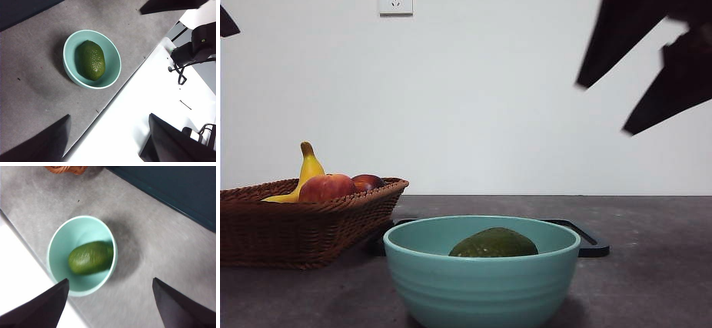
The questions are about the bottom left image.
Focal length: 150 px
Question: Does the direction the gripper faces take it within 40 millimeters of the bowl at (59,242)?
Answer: no

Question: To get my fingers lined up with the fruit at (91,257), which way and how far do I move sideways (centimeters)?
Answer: Maybe 3.0 centimeters to the left.

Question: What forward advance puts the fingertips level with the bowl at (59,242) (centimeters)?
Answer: 14.4 centimeters forward.

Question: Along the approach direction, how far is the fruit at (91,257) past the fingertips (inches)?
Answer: 4.2 inches or so.

